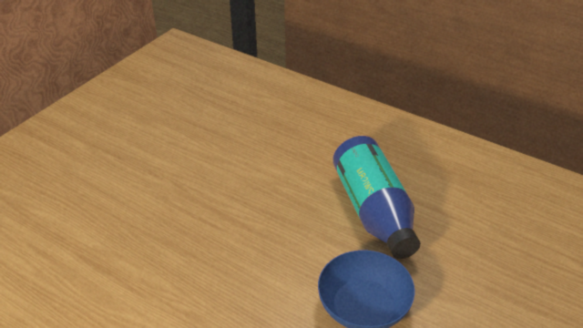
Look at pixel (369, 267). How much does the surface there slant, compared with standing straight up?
36 deg.

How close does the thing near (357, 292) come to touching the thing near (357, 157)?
1.0 cm.

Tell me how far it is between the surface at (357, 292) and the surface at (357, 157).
15.1 cm.

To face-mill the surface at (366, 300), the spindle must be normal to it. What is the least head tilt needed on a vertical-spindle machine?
0 deg.

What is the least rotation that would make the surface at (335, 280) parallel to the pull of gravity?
41 deg.

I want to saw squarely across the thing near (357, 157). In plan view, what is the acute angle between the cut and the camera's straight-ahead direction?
75 deg.

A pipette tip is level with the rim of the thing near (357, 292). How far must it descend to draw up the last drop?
2.5 cm.

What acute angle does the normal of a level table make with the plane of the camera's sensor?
41 deg.

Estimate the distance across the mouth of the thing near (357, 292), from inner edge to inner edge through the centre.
8.6 cm.

